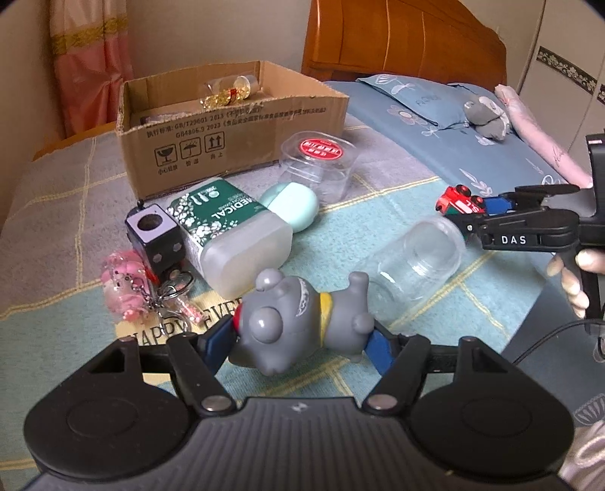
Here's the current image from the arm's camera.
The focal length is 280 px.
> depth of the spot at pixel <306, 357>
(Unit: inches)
4.9 inches, roughly.
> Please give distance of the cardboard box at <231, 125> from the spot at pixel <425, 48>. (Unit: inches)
Somewhere around 54.0 inches.
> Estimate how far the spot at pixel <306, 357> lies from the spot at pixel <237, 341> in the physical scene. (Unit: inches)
It comes to 1.3 inches.
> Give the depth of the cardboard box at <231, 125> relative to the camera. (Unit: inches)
I'd estimate 9.3 inches.
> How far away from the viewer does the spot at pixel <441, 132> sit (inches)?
Roughly 30.6 inches from the viewpoint.
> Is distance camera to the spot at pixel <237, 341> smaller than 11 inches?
Yes.
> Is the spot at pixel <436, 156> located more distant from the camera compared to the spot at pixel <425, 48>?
No.
